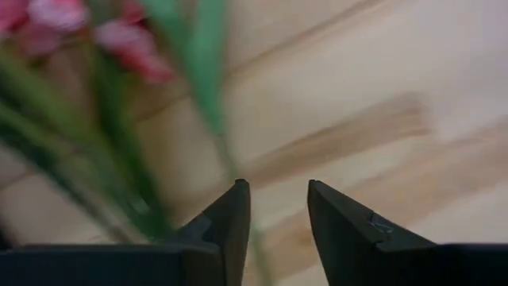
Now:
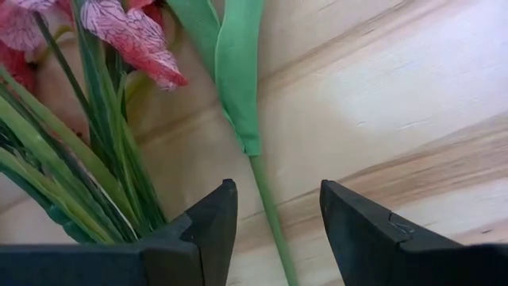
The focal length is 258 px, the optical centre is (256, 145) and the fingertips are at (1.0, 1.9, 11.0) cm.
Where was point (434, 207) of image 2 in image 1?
[358, 159]
